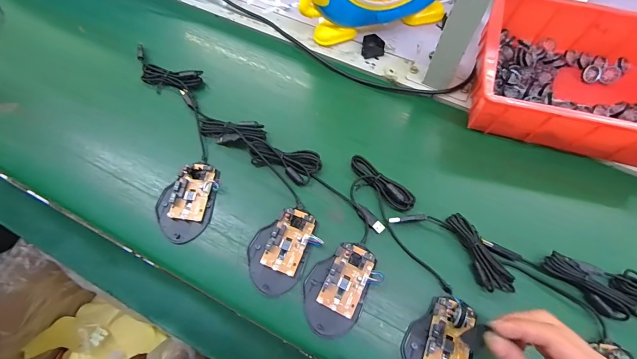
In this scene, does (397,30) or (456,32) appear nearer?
(456,32)

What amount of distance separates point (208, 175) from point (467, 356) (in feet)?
1.235

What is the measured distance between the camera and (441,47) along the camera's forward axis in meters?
0.431

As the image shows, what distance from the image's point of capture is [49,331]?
2.467 ft

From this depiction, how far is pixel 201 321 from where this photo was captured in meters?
0.377

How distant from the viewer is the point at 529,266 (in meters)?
0.397

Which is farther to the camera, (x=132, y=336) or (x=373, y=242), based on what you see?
(x=132, y=336)

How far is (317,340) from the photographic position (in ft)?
1.199

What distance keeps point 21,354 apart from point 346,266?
31.26 inches

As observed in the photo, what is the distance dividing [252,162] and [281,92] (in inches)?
5.18

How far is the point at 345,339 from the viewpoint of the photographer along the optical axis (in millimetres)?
365

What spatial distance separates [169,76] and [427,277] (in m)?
0.472

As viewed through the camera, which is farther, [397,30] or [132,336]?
[132,336]

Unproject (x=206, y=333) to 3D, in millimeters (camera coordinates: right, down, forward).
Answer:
(-130, 179, 376)

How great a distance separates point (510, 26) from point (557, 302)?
399 mm

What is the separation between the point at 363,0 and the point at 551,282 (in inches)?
18.10

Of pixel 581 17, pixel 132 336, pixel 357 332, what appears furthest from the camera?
pixel 132 336

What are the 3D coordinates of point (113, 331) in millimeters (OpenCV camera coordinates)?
(-499, 370, 783)

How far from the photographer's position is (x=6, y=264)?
62.2 centimetres

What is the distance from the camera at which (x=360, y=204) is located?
421 mm

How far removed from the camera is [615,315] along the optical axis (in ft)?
1.186

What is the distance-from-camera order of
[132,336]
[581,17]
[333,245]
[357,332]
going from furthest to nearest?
[132,336]
[581,17]
[333,245]
[357,332]

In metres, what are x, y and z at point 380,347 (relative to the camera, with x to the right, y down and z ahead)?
(0.070, 0.188, 0.360)
